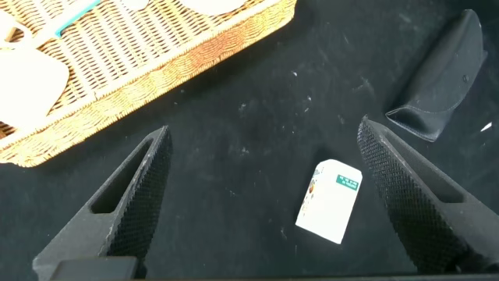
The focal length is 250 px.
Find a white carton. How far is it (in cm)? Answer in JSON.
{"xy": [331, 198], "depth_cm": 26.0}
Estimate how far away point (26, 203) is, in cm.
28.0
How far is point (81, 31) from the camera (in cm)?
31.3
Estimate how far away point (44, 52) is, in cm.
30.4
